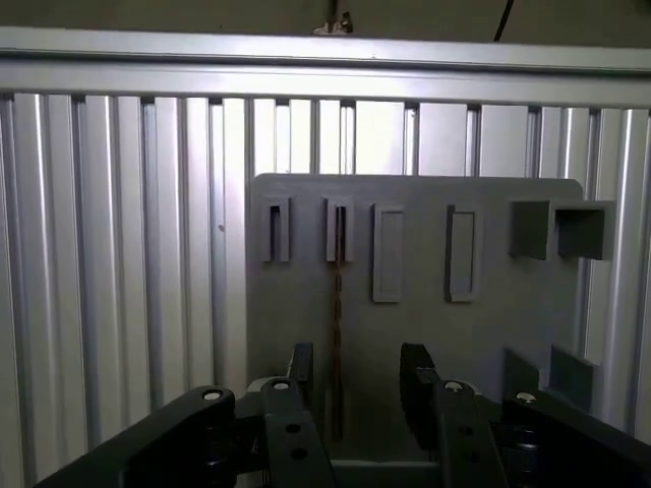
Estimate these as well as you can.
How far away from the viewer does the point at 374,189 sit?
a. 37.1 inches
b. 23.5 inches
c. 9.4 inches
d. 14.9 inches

c

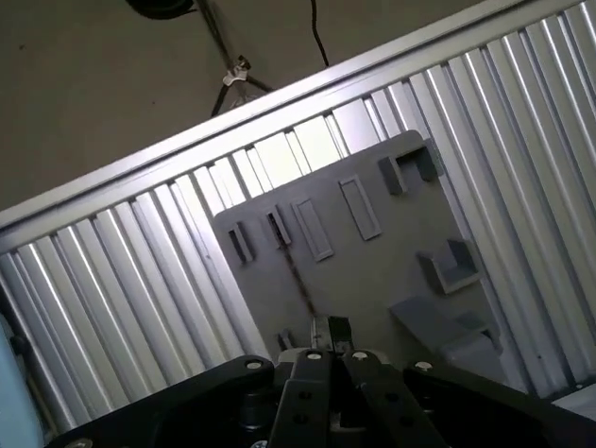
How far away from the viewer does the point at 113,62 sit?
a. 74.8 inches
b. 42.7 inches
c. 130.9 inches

b

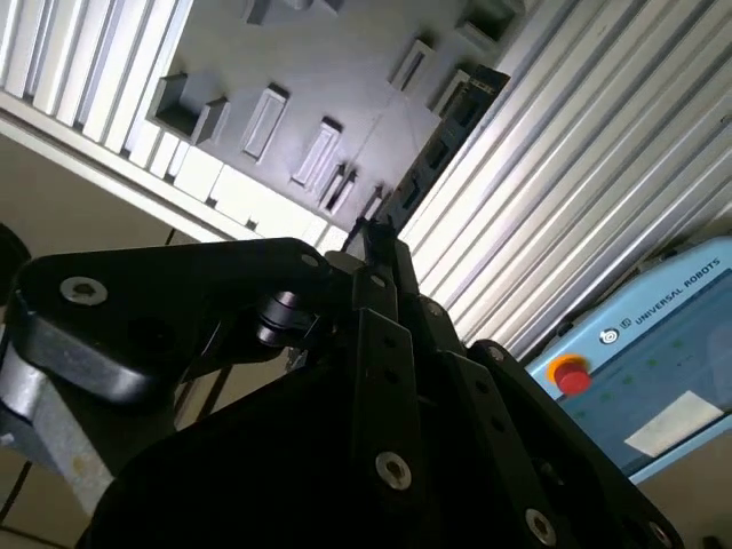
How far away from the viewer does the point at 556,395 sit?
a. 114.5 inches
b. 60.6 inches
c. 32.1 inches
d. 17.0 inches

d

